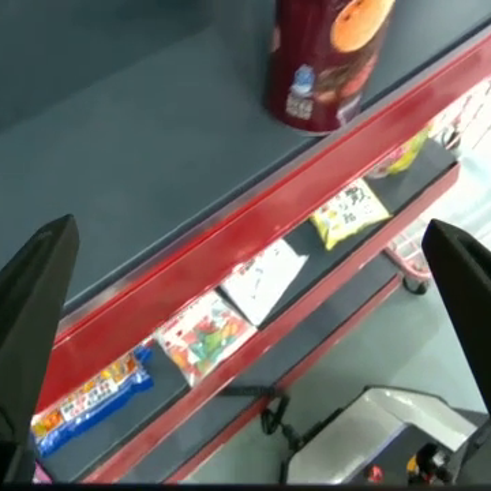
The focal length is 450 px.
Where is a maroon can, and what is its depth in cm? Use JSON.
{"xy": [328, 34], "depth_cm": 24.1}
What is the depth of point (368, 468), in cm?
88.9
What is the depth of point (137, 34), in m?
0.348
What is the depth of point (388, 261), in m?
1.183
